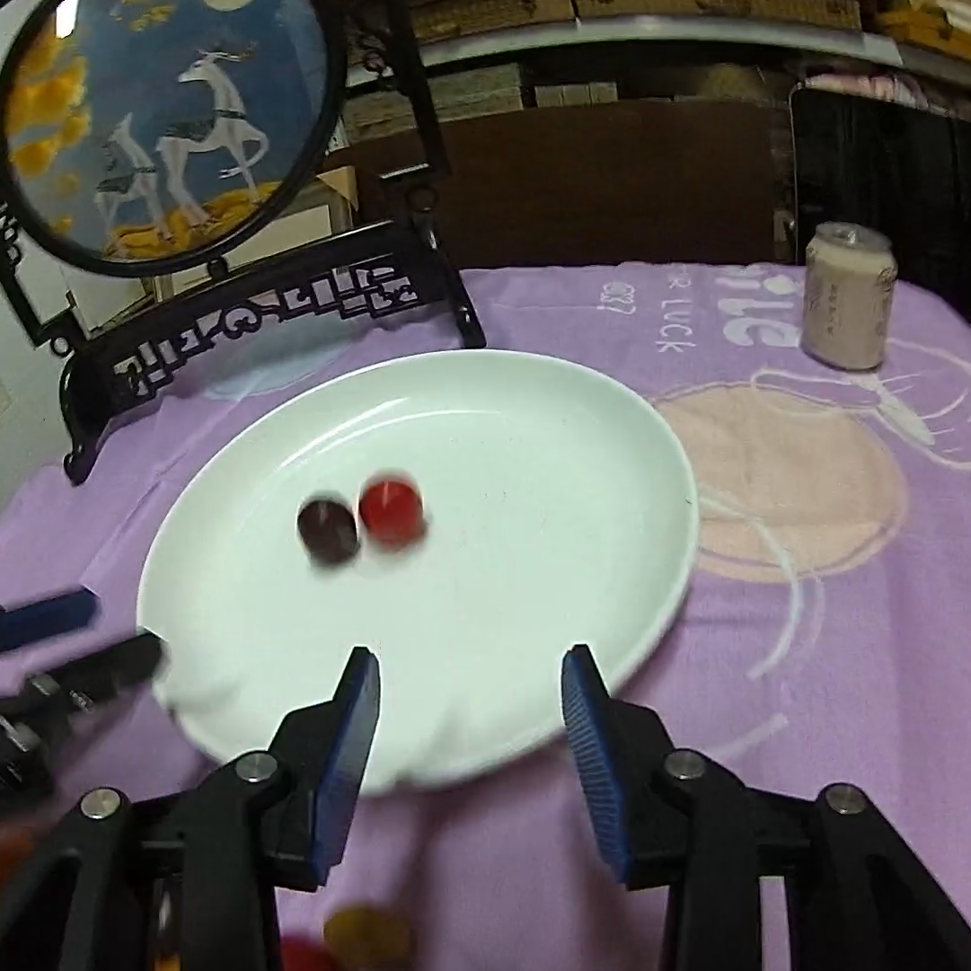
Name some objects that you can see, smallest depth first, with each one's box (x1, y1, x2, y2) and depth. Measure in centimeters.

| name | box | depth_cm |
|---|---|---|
| dark brown ball | [297, 497, 360, 566] | 24.1 |
| red ball | [358, 477, 425, 549] | 24.1 |
| white plate | [138, 350, 700, 794] | 25.2 |
| beige drink can | [802, 223, 898, 372] | 25.8 |

